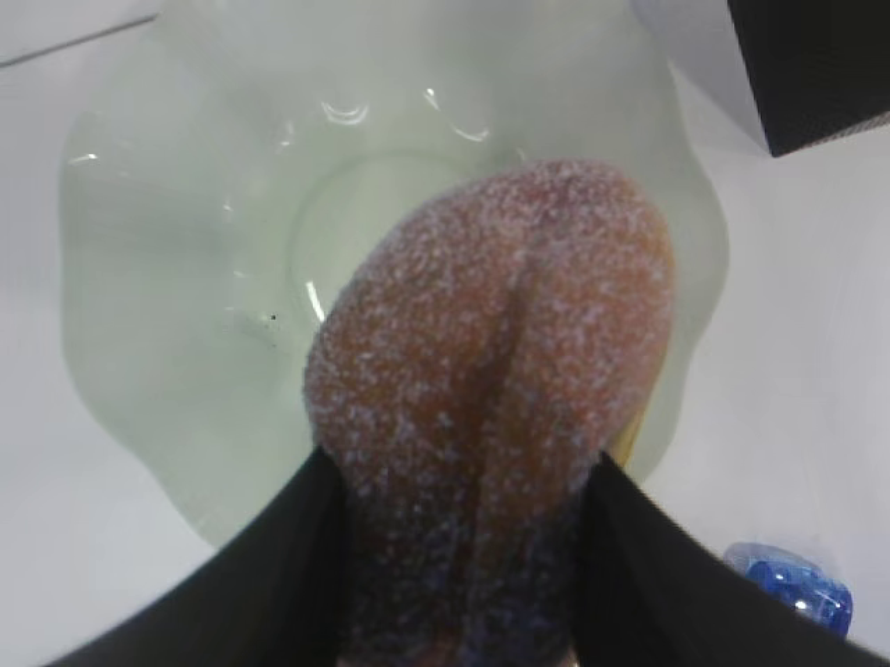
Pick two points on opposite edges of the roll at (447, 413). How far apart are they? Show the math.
Actual size ~ 5.1 cm
Edge pixels: (309, 413), (637, 413)
Size in pixels = 637 - 309 = 328 px
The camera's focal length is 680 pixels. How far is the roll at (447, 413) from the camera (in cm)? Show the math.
Depth = focal length * actual size / size in pixels = 680 * 5.1 / 328 = 10.6 cm
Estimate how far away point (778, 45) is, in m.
0.253
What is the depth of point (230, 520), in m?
0.281
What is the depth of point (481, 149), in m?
0.277
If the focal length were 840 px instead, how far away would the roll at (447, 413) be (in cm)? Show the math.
Depth = focal length * actual size / size in pixels = 840 * 5.1 / 328 = 13.1 cm
